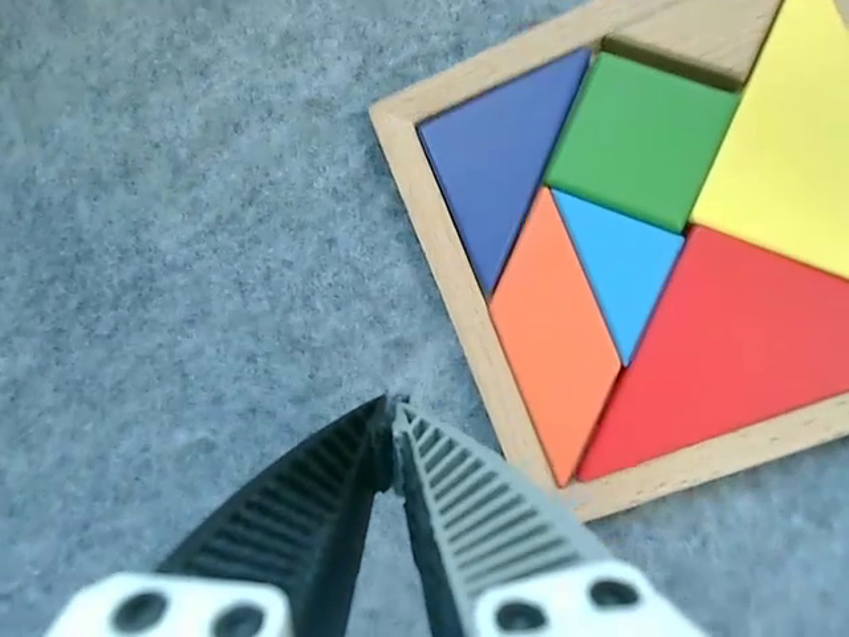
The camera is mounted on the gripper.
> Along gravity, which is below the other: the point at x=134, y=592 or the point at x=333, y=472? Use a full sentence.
The one that's lower is the point at x=333, y=472.
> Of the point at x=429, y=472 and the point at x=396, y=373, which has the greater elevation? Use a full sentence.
Of the point at x=429, y=472 and the point at x=396, y=373, the point at x=429, y=472 is higher.
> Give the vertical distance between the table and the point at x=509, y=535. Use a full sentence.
Measured up from the table, the point at x=509, y=535 is at 7.1 cm.
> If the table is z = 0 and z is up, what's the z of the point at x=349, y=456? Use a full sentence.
Measured up from the table, the point at x=349, y=456 is at 5.3 cm.
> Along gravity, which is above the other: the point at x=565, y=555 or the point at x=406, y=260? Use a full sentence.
The one that's higher is the point at x=565, y=555.
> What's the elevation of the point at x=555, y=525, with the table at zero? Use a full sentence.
Relative to the table, the height of the point at x=555, y=525 is 6.9 cm.
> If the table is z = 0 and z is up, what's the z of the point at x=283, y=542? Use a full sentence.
The point at x=283, y=542 is 7.6 cm above the table.
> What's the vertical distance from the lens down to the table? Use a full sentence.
The camera is 15.9 cm above the table.
